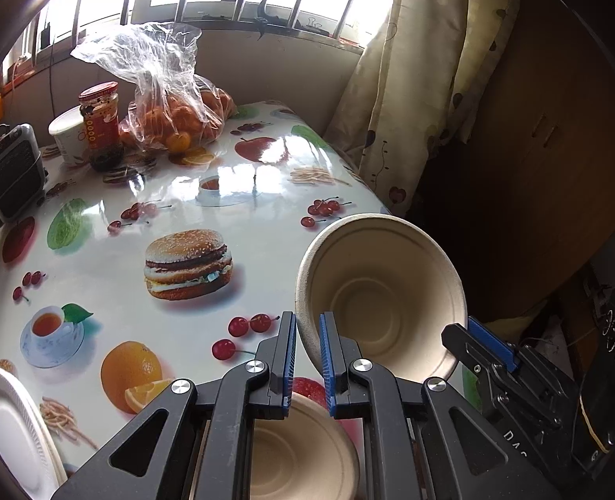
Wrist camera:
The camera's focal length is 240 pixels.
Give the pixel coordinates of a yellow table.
Yellow table not visible
Can the camera see the table right now?
Yes
quick check: point (281, 336) or the curtain near (405, 92) closer to cam?
Point (281, 336)
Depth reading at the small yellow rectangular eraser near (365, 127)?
Not found
